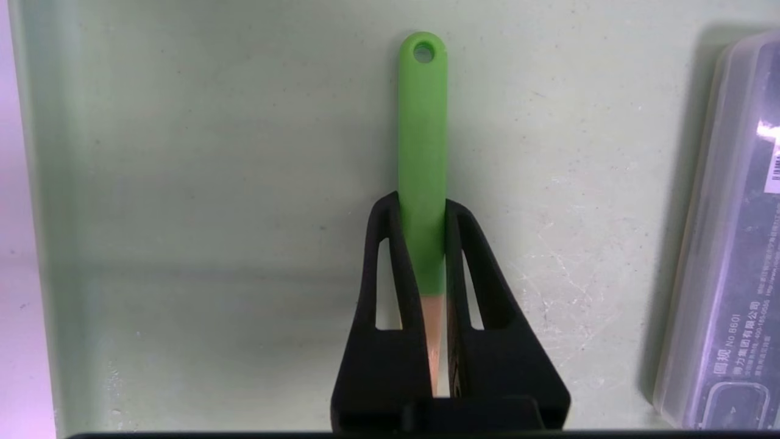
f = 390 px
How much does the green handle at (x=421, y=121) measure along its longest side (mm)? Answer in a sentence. In real life, the green handle at (x=421, y=121) is about 76 millimetres long.
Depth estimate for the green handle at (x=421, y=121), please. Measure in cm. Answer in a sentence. Relative to the camera, the green handle at (x=421, y=121) sits at a depth of 11.1 centimetres.
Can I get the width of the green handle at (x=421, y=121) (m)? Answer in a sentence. For the green handle at (x=421, y=121), the width is 0.014 metres.
